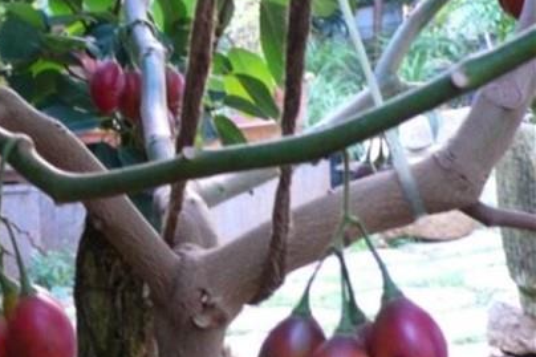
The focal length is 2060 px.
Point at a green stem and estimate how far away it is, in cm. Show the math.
Pixel: (384, 271)
Opposite edges: (354, 216), (396, 297)
Size in the image = sqrt((396 - 354)^2 + (297 - 216)^2) = 91 px
Actual size ≈ 5.4 cm
Depth = focal length * actual size / size in the image = 2060 * 5.4 / 91 = 122.2 cm
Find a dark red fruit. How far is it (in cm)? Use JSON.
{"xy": [409, 349], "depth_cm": 119.2}
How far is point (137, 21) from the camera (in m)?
1.771
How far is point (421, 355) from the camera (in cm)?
119.2
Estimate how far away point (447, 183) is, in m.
1.270
